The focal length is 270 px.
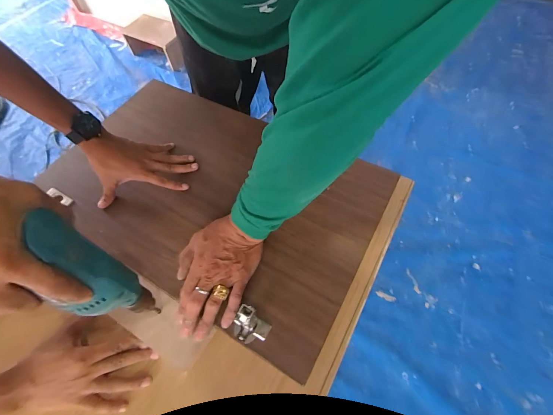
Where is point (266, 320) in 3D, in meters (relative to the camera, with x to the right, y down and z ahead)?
(-0.015, 0.168, 0.401)

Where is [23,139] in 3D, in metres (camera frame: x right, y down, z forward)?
(-1.423, -0.383, 1.511)

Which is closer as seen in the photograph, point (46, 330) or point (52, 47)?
point (46, 330)

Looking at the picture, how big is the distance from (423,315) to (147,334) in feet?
3.203

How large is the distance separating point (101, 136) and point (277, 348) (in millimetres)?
444

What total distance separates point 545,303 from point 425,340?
0.517 metres

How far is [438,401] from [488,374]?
206 mm

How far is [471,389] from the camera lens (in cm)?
87.9

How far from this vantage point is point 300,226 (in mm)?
464

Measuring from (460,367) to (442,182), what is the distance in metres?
0.761

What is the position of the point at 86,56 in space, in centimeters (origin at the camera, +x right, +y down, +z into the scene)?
(-133.2, -105.4, 188.7)

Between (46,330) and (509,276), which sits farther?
(509,276)

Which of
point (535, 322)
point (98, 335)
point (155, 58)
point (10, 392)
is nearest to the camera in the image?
point (10, 392)

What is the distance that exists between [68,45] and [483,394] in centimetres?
299.8

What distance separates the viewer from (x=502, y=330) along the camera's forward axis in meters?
0.972

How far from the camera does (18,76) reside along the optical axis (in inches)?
14.55

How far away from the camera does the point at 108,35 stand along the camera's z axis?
78.81 inches

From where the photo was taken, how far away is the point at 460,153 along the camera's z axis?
4.360 ft

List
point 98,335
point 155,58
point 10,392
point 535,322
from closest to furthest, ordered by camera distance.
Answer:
point 10,392 < point 98,335 < point 535,322 < point 155,58

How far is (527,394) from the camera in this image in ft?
2.971

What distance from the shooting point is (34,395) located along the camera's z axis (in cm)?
35.6

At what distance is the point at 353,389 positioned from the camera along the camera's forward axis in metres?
0.905

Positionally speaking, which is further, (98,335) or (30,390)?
(98,335)
